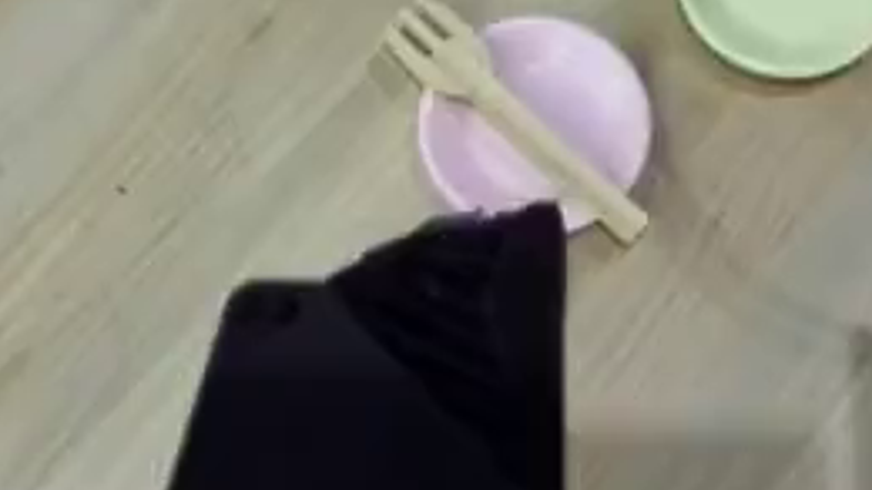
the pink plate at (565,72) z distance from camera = 42.6 cm
